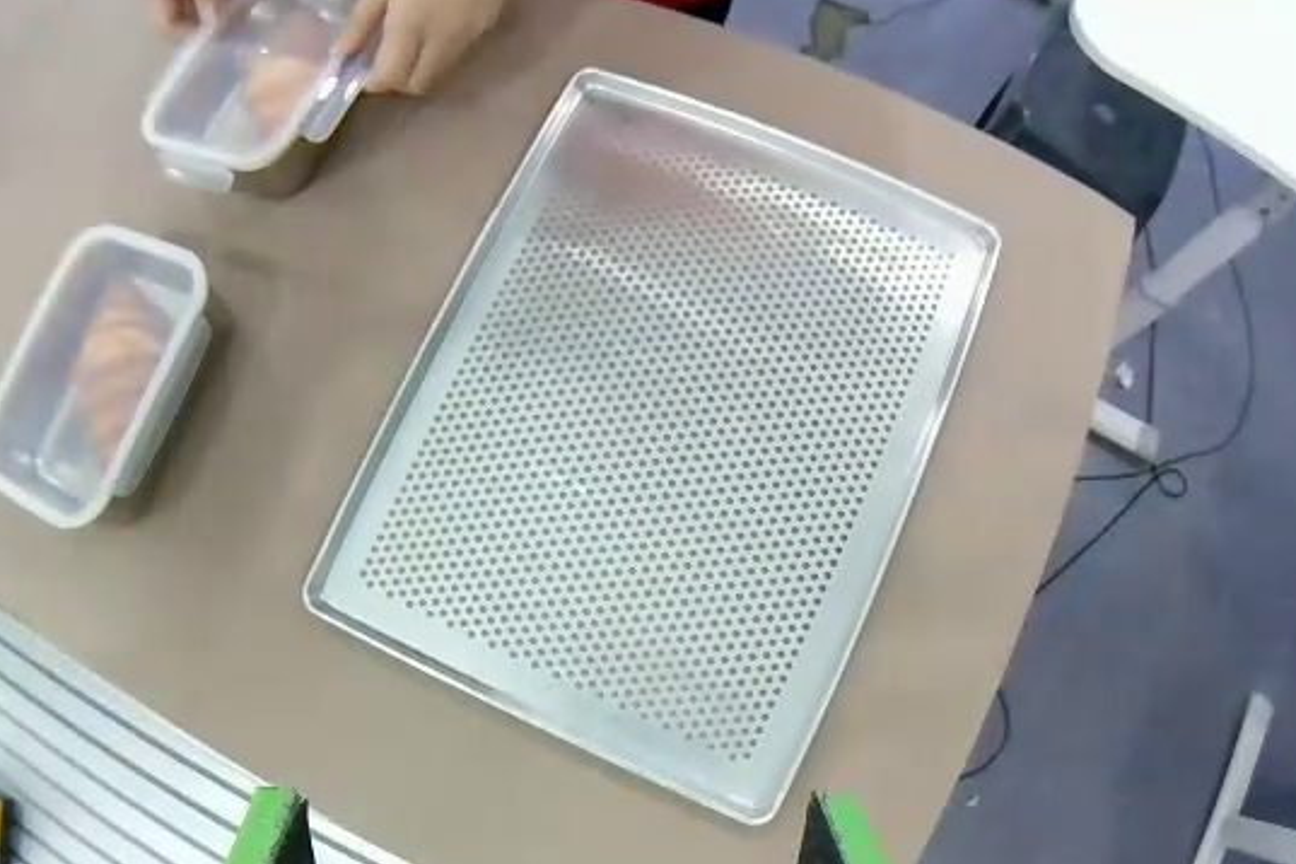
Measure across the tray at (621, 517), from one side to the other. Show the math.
True size ≈ 30.8 cm
Edge pixels: (438, 321), (893, 538)
Size in the image = sqrt((893 - 438)^2 + (538 - 321)^2) = 504 px
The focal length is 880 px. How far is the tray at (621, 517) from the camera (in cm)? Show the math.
Depth = focal length * true size / size in the image = 880 * 30.8 / 504 = 53.8 cm
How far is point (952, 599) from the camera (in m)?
0.484
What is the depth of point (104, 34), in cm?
60.9
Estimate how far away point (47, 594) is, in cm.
54.5
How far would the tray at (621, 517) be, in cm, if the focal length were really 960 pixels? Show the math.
Depth = focal length * true size / size in the image = 960 * 30.8 / 504 = 58.7 cm
